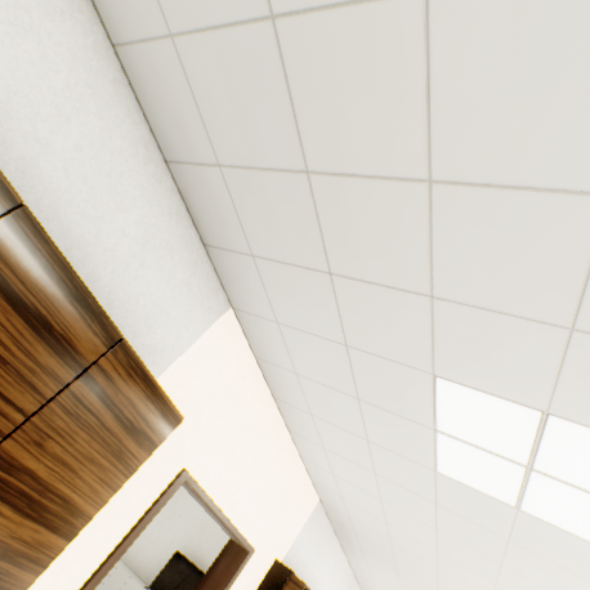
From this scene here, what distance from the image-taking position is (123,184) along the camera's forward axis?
6.68 ft

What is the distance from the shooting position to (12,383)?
4.63 ft

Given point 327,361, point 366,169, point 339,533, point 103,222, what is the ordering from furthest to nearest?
point 339,533 > point 327,361 > point 103,222 > point 366,169

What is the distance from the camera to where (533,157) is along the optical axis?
1.15 m

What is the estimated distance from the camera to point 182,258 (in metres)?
2.39

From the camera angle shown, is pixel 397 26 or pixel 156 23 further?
pixel 156 23

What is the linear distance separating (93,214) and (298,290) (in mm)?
1030

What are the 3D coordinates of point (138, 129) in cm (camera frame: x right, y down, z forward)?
(-73, -77, 205)

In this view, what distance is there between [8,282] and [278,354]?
5.72ft

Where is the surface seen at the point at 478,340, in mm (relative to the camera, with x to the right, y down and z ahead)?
(762, 194, 1669)

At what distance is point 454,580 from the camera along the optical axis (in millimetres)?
3719

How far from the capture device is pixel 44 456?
5.06 feet

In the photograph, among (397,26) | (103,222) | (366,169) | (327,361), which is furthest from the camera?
(327,361)

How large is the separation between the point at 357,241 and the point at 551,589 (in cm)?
291

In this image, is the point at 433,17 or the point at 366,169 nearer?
the point at 433,17

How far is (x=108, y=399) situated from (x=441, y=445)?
1807 millimetres

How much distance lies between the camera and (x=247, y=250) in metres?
2.25

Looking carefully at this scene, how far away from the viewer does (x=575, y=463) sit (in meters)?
1.77

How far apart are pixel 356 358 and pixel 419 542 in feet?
8.14

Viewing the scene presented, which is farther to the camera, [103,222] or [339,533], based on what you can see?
[339,533]

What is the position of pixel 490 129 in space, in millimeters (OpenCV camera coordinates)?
(546, -456, 1171)

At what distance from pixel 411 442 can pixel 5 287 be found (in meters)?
2.25

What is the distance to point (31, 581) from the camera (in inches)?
62.8
